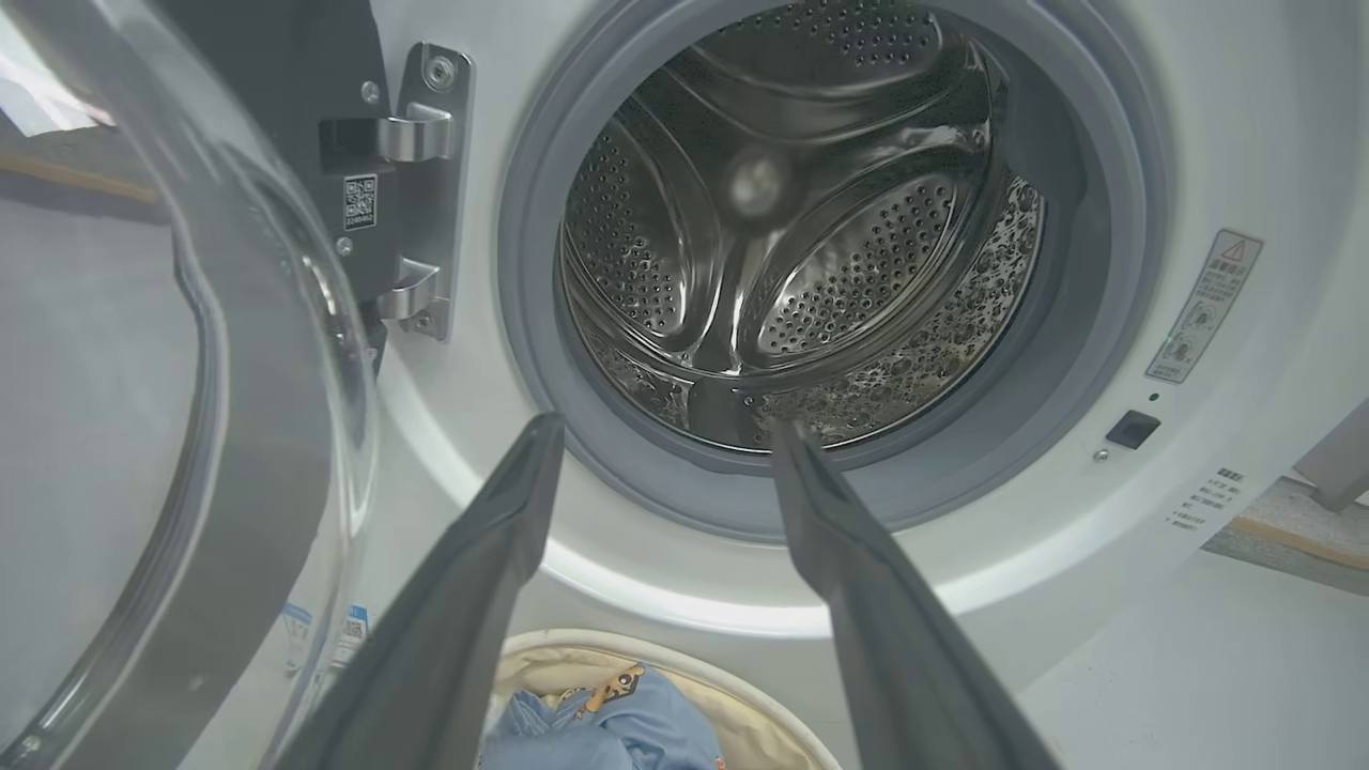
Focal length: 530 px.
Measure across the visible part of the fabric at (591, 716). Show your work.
Physical span ≈ 14.9 cm
Edges: (501, 716), (704, 716)
Span in pixels = 704 − 501 = 203 px
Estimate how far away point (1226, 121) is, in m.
0.217
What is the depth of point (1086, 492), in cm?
33.3
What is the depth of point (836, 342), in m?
0.695
